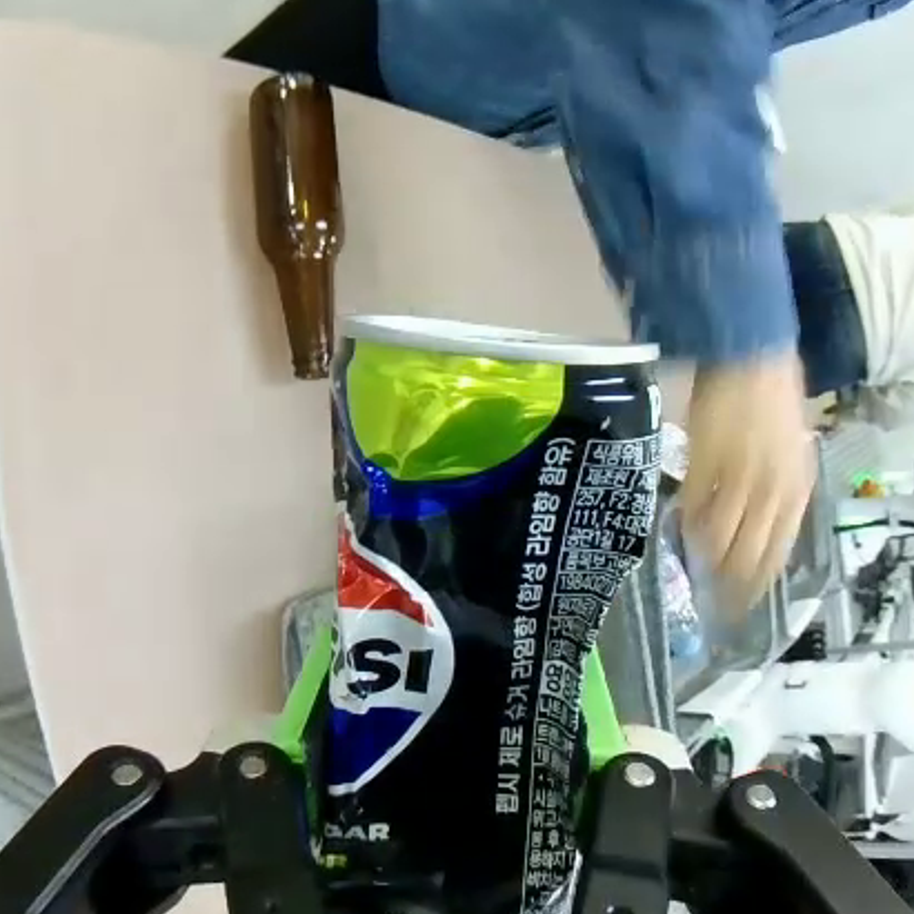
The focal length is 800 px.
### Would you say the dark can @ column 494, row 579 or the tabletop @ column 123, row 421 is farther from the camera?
tabletop

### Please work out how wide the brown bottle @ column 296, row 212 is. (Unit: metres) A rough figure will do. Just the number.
0.06

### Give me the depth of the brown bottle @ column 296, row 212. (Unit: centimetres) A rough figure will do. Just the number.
48

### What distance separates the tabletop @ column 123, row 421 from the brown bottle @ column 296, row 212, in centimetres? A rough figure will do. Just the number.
17

